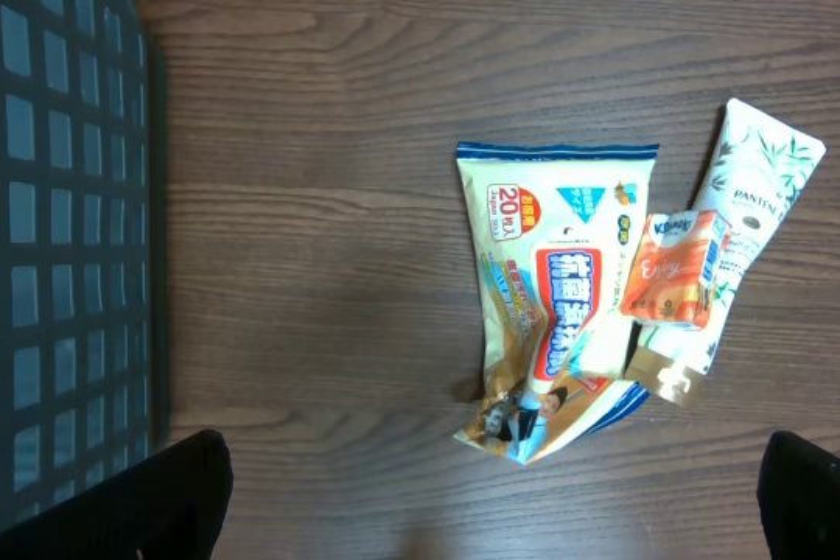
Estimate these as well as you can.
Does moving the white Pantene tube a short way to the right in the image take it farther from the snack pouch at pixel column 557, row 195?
Yes
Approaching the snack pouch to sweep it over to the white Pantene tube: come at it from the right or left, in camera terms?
Left
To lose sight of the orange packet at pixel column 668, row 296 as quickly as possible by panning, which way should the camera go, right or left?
Left
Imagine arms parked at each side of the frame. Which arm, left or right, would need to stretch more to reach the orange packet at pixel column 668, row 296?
Left
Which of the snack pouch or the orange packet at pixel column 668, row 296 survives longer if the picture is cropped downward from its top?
The orange packet
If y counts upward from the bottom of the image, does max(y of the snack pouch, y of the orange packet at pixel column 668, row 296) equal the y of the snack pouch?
Yes
